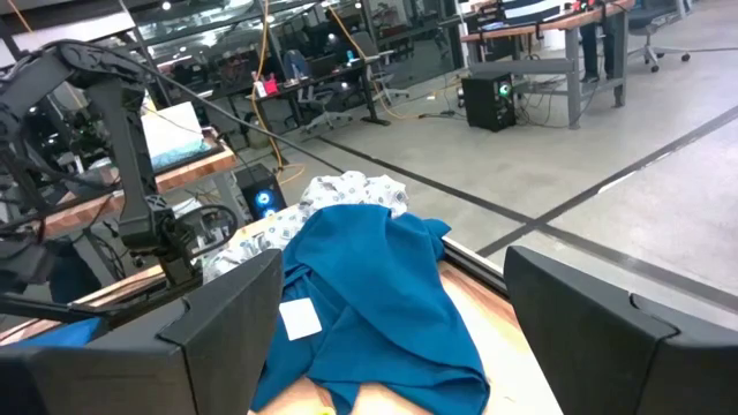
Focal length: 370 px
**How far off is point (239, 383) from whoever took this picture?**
7.5 centimeters

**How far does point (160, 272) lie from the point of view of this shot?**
75.7 centimeters

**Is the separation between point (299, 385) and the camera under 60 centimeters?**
yes

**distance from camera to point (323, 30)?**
467.4 centimeters

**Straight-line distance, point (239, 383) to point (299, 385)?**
39.3 centimeters

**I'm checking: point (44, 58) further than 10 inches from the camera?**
yes

